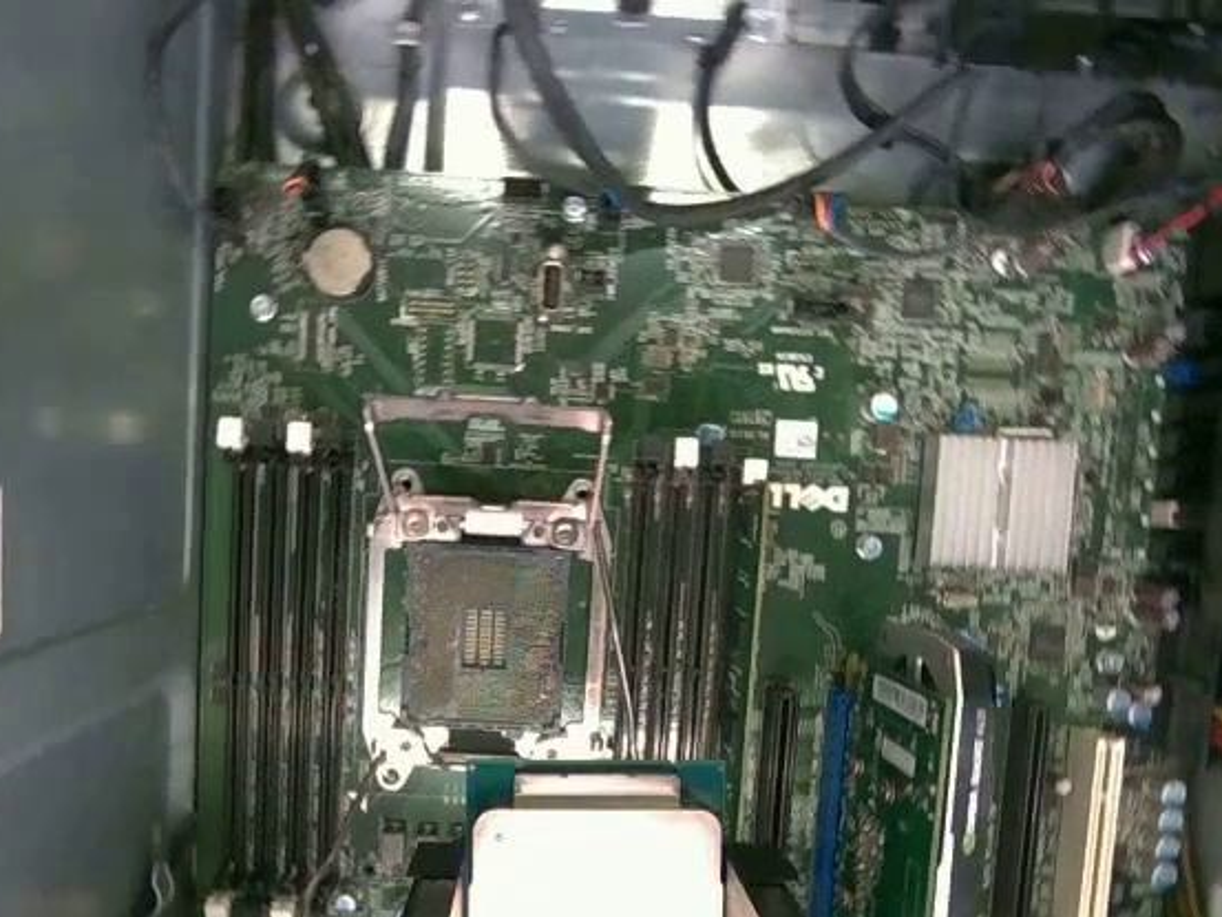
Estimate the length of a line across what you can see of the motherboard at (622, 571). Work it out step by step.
True size ≈ 30.7 cm
Opposite edges: (204, 558), (1164, 589)
Size in the image = √((1164 - 204)² + (589 - 558)²) = 961 px
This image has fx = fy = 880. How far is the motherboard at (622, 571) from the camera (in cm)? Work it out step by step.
Distance = focal length × true size / size in the image = 880 × 30.7 / 961 = 28.1 cm
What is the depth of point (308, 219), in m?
0.272
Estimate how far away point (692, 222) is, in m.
0.264
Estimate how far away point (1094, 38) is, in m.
0.209
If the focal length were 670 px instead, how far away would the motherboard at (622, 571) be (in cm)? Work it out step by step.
Distance = focal length × true size / size in the image = 670 × 30.7 / 961 = 21.4 cm
